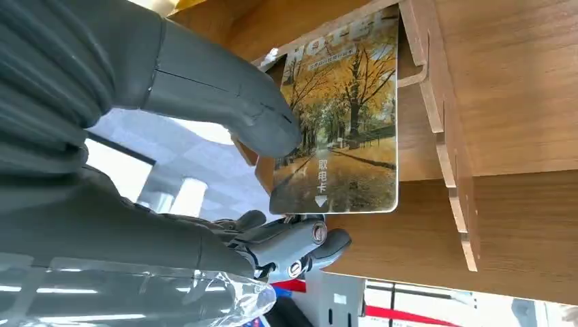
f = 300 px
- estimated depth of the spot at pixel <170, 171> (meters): 2.85
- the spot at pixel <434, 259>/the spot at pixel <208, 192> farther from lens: spot at pixel <208, 192>
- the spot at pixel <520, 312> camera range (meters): 2.60
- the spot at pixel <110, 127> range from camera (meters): 2.24
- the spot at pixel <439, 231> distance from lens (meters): 0.19
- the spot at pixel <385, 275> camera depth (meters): 0.20
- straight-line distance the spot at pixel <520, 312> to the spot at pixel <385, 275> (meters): 3.35
